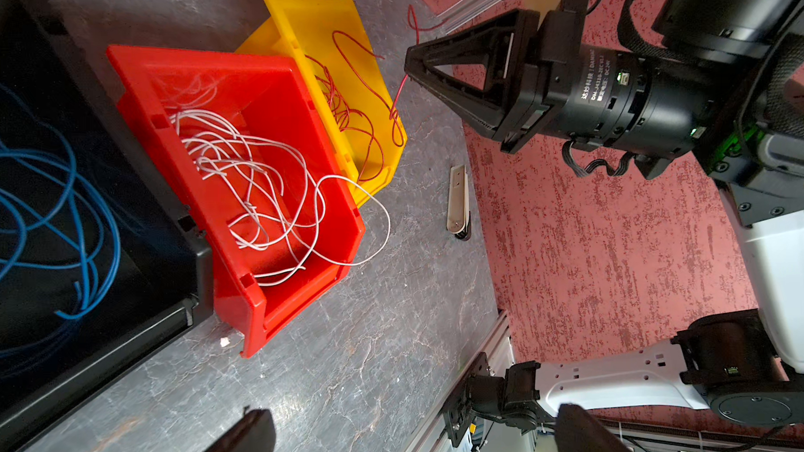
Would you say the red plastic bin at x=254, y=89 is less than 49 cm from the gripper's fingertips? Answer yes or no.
Yes

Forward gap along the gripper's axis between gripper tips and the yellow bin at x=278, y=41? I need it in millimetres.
That'd be 219 mm.

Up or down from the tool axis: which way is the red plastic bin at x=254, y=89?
Move the gripper up.

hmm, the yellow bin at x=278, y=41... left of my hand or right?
It's left for the yellow bin at x=278, y=41.

